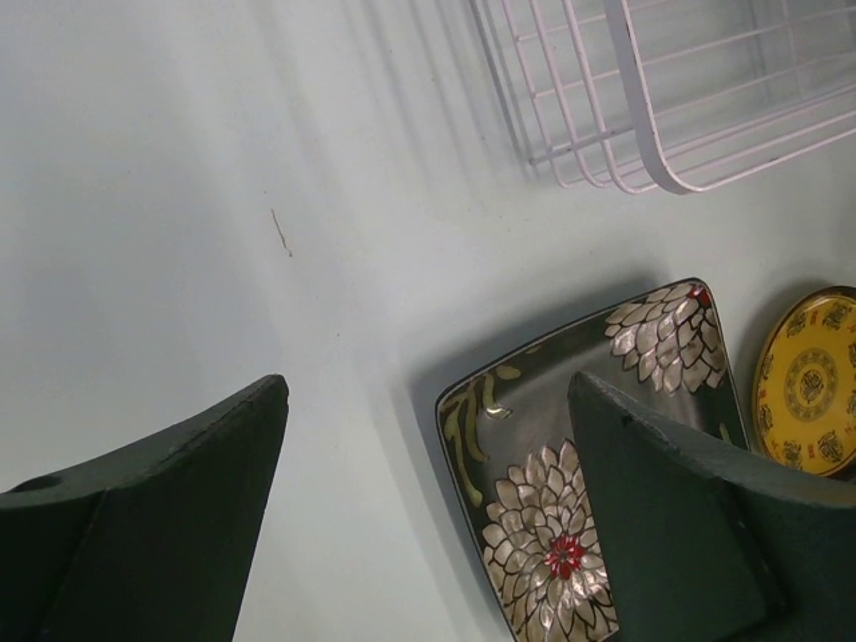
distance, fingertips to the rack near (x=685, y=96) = 0.29 m
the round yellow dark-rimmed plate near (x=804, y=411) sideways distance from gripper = 0.28 m to the right
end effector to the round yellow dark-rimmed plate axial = 0.11 m
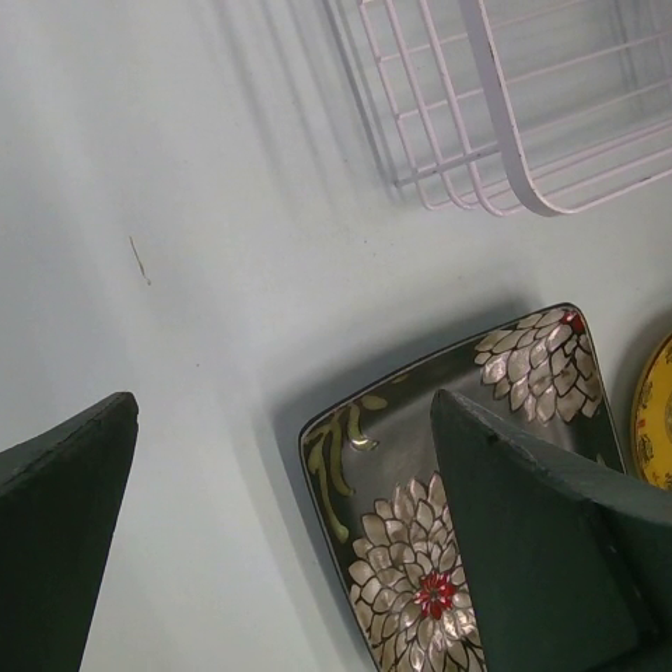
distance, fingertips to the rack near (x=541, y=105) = 0.29 m
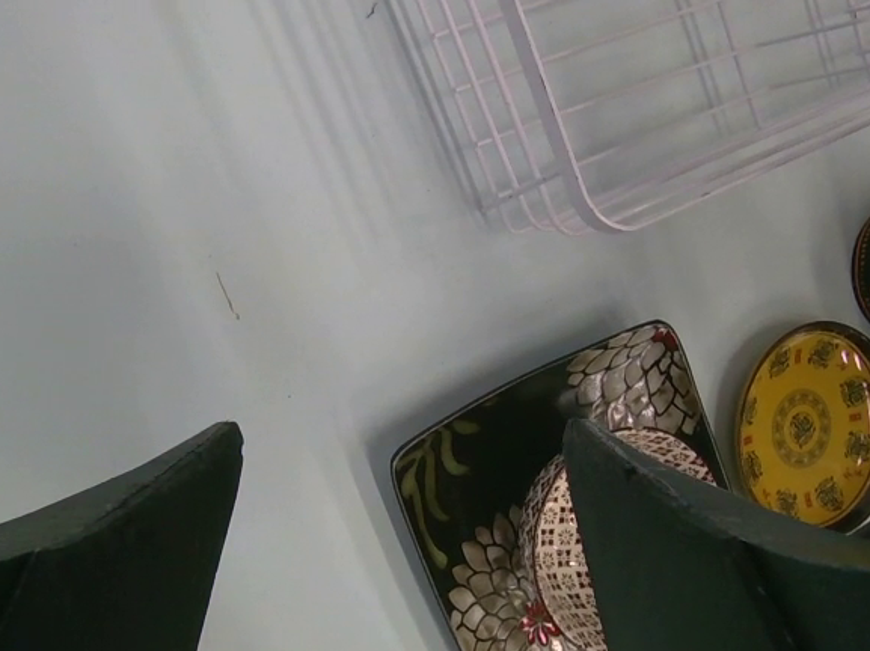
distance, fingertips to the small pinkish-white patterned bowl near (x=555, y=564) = 0.16 m
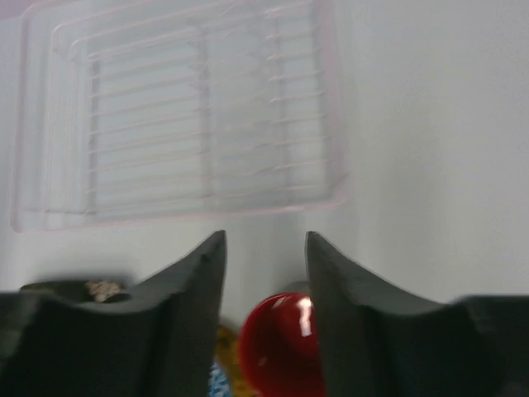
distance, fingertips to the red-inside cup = 0.26 m
